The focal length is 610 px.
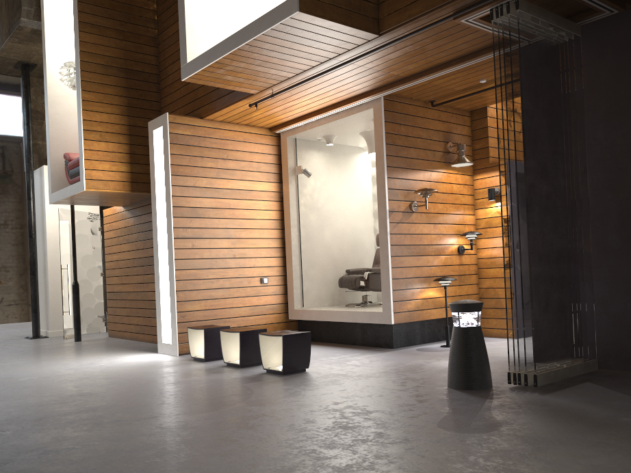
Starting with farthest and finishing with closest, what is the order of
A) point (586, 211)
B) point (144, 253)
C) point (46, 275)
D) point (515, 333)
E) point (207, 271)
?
point (46, 275)
point (144, 253)
point (207, 271)
point (586, 211)
point (515, 333)

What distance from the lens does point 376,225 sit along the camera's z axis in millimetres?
9622

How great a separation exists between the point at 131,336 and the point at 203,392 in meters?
5.28

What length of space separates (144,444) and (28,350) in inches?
254

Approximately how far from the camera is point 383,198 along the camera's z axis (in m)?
7.23

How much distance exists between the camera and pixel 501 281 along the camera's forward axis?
7.96 m

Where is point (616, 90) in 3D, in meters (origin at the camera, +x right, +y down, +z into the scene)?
(2.58, -1.25, 5.32)

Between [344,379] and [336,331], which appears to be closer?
[344,379]

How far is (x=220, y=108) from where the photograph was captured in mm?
7663

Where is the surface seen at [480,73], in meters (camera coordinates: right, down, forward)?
(1.79, -1.77, 6.75)

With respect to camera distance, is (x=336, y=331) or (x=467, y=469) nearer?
(x=467, y=469)

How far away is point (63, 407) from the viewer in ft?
15.2

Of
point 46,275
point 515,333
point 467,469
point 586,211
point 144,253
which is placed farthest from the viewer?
point 46,275

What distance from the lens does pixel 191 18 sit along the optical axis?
645cm

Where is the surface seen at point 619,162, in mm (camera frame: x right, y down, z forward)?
(2604, -634, 5290)

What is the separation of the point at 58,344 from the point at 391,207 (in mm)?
6053

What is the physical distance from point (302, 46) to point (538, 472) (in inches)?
167

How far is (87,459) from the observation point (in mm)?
3227

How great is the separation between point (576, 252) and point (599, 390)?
3.86ft

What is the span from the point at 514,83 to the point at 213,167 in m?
4.41

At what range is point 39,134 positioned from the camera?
39.4ft

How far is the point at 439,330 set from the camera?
791 cm

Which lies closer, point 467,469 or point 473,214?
point 467,469
